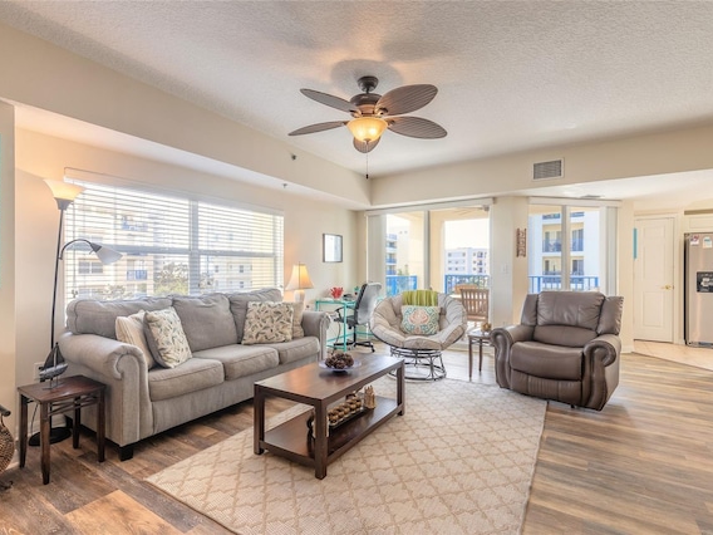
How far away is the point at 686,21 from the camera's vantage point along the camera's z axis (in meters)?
2.12

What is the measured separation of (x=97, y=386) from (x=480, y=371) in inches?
143

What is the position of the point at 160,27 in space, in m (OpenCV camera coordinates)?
(-1.17, -1.43, 2.18)

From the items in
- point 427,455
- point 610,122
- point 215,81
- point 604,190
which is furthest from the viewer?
point 604,190

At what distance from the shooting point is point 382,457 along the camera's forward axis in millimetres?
2359

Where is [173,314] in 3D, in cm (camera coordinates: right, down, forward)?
(-153, 39, 306)

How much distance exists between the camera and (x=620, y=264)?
5.34 metres

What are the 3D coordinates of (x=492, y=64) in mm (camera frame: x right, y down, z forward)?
(953, -1419, 2583)

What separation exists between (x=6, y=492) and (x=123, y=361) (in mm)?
831

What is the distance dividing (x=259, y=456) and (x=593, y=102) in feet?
12.6

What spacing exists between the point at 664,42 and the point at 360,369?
2.91 metres

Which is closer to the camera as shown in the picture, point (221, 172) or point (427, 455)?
point (427, 455)

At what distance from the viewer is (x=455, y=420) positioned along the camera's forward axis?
115 inches

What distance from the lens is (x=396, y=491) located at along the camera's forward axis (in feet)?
6.59

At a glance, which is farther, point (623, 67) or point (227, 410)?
point (227, 410)

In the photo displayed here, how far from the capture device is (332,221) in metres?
5.87

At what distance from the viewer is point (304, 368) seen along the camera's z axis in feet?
9.19

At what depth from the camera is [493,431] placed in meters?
2.74

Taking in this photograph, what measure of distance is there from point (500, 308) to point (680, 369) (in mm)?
2082

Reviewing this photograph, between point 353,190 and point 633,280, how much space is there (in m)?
4.85

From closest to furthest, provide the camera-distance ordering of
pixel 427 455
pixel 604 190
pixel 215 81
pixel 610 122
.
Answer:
pixel 427 455 < pixel 215 81 < pixel 610 122 < pixel 604 190

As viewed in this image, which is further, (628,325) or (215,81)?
(628,325)

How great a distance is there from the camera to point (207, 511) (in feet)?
6.04
